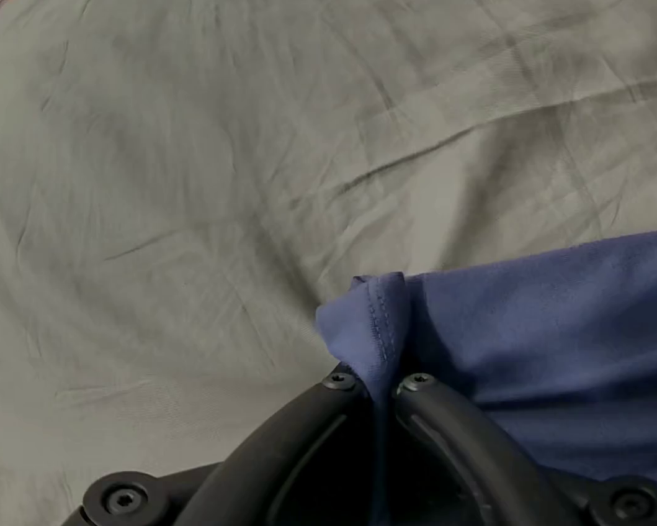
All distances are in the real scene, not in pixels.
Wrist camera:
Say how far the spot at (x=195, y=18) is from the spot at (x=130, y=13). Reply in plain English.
approx 7.4 centimetres
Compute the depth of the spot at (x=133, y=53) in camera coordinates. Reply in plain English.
Roughly 15.6 centimetres from the viewpoint.
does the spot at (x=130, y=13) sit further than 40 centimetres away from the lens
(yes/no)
No.
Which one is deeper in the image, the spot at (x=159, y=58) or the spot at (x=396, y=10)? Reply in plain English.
The more distant is the spot at (x=159, y=58).
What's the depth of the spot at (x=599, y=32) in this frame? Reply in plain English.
Roughly 9.9 centimetres from the viewpoint.
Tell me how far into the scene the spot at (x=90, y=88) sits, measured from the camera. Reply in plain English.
Roughly 16.2 centimetres from the viewpoint.
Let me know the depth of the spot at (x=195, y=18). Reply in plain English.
I'd say 15.0 centimetres.
